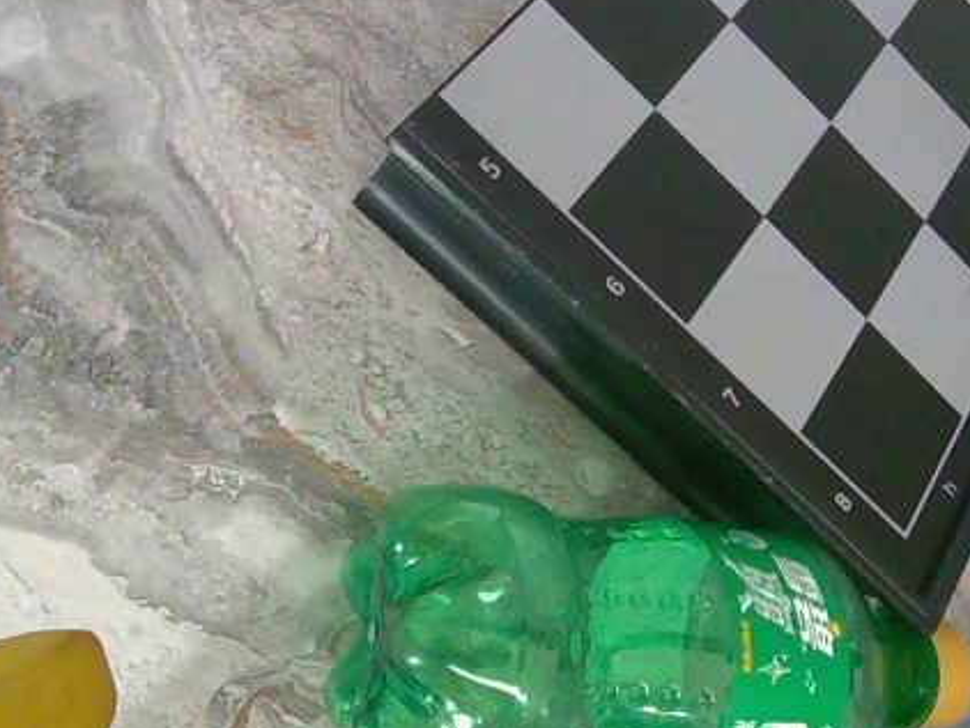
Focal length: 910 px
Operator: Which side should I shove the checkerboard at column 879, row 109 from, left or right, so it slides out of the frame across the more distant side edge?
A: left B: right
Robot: B: right
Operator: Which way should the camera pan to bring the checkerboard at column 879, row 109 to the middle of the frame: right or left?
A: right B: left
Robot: A: right
